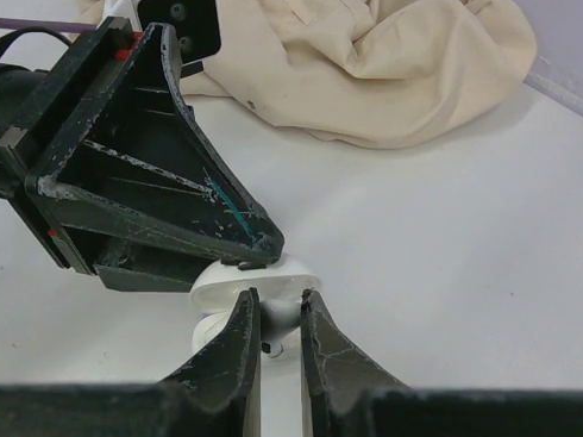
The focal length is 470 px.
Of the pair the surface at (149, 170) and the surface at (432, 94), the one farther out is the surface at (432, 94).
From the viewpoint of this photo, the surface at (468, 1) is 460 millimeters away.
Given the surface at (95, 43) and the surface at (432, 110), the farther one from the lens is the surface at (432, 110).
